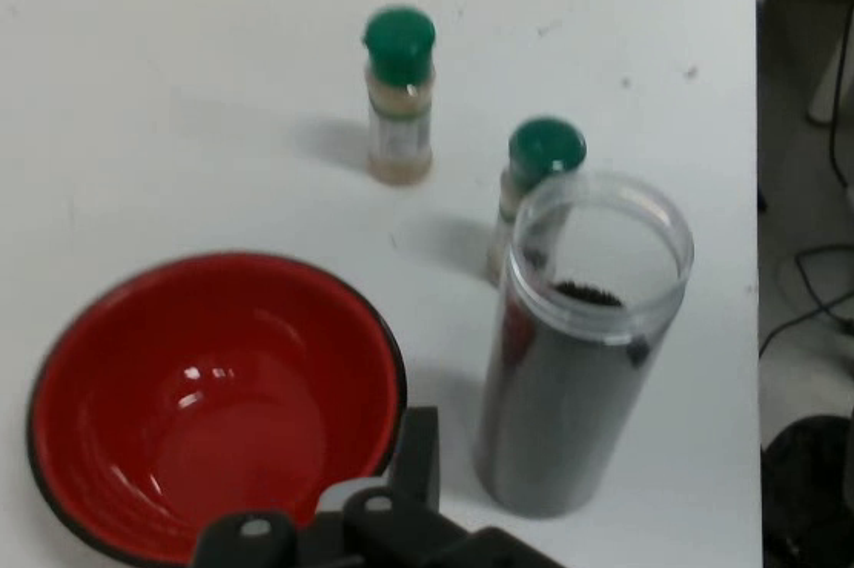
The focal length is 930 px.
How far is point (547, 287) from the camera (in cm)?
29.9
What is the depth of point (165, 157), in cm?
54.8
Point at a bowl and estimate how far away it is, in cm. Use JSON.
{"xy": [201, 398], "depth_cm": 45.4}
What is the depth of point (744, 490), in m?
0.461
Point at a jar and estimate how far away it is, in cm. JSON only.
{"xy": [579, 363], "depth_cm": 32.0}
